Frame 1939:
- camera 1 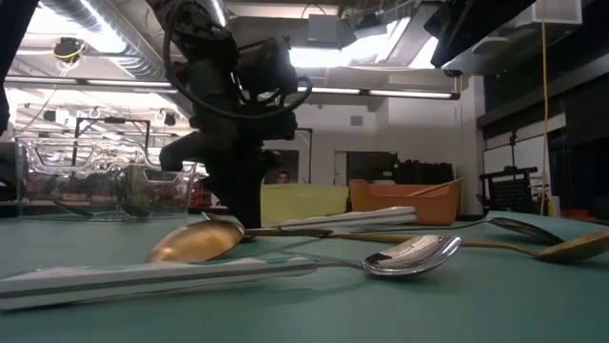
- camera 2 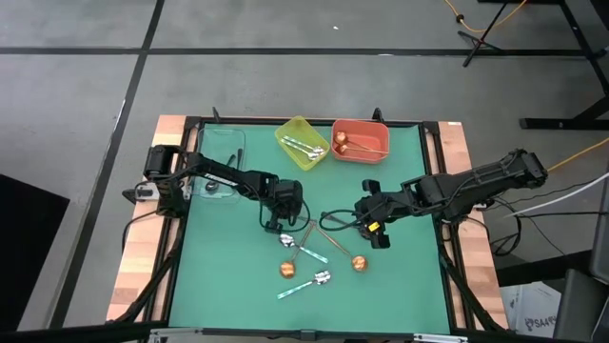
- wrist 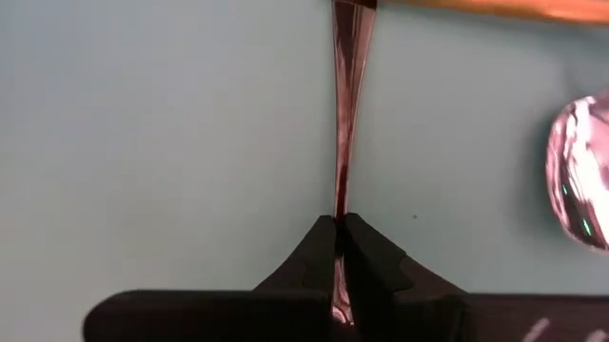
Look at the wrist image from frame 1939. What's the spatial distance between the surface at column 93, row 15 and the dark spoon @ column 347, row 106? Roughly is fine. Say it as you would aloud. Ninety-three millimetres
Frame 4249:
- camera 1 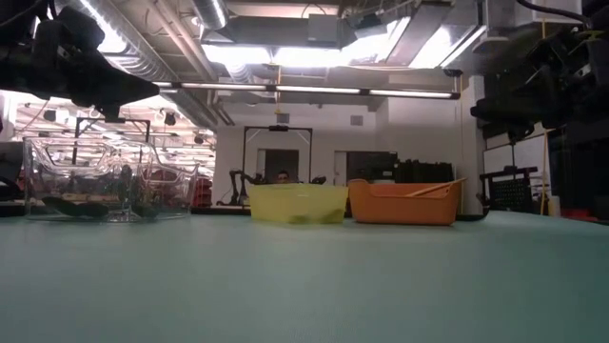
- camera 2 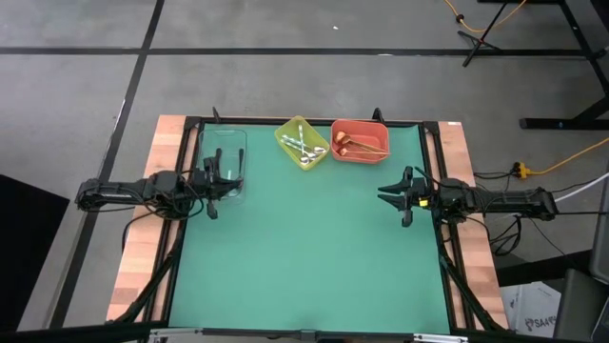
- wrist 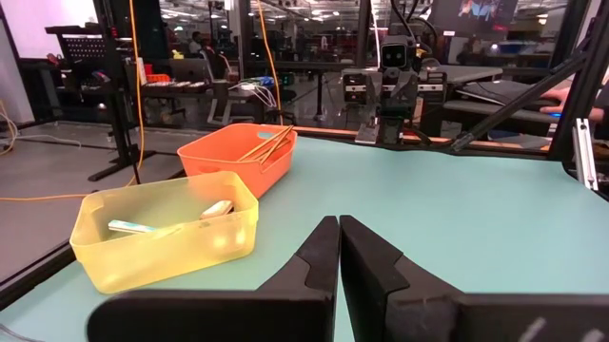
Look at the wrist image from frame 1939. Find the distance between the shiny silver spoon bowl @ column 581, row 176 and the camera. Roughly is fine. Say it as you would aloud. Ninety-two millimetres
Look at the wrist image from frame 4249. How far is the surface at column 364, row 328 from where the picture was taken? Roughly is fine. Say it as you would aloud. Seventy-three millimetres
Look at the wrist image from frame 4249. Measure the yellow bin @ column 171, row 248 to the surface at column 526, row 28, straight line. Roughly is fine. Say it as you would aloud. Four thousand four hundred sixty millimetres
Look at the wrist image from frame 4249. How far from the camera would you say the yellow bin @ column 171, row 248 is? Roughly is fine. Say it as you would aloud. Three hundred twenty-two millimetres
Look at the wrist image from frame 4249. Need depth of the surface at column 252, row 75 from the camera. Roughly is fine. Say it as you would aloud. Three thousand five hundred eighty-six millimetres
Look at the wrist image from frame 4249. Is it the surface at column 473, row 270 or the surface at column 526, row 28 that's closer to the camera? The surface at column 473, row 270
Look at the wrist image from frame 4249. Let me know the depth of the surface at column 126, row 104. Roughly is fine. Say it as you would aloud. Two thousand four hundred eighty-nine millimetres
